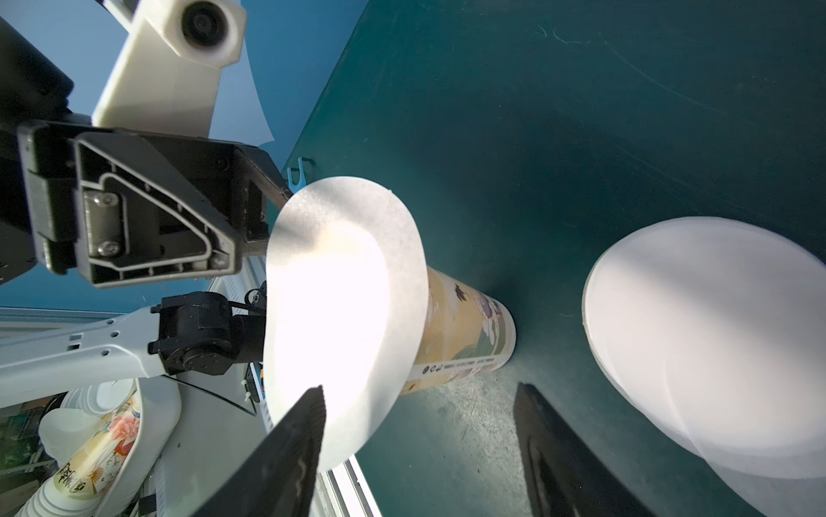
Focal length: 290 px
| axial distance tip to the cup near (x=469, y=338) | 7.1 centimetres. |
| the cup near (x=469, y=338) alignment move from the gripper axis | Right by 3.3 centimetres, down by 3.5 centimetres. |
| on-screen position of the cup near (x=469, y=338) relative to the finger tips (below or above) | Above. |
